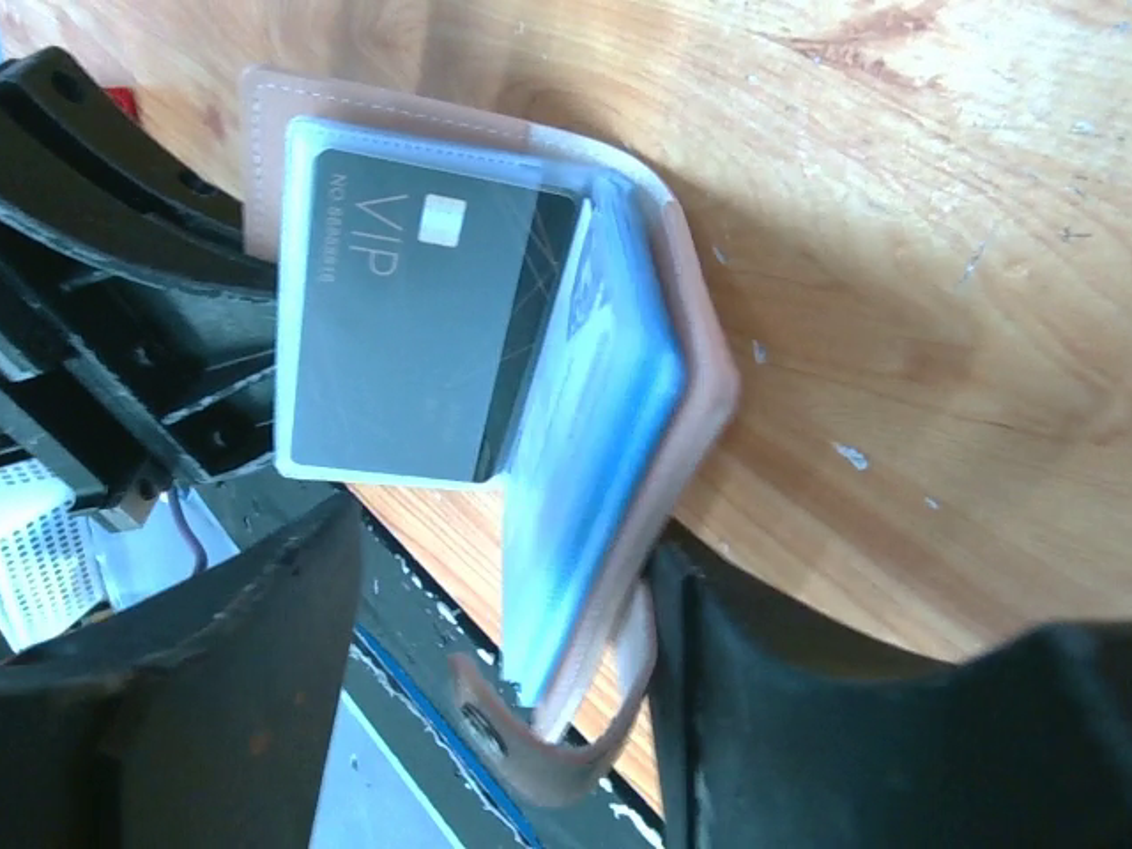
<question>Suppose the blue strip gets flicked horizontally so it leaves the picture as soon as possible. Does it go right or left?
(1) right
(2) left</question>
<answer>2</answer>
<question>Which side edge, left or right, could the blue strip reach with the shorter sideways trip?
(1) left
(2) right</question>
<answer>1</answer>
